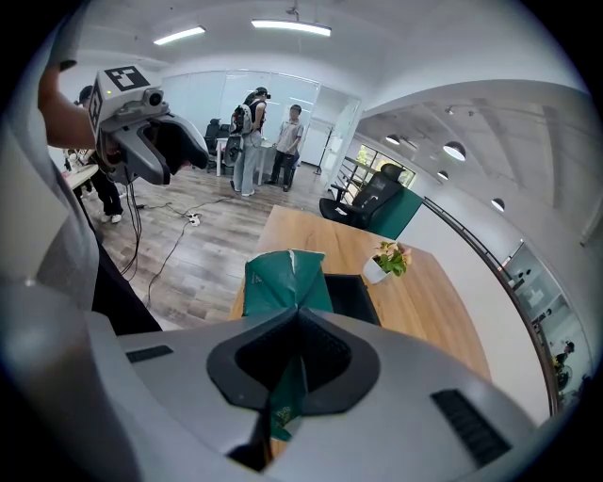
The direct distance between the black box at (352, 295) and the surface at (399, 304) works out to 0.240 meters.
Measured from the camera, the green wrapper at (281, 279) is 0.127 meters away.
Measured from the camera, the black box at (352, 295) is 0.274 meters away.
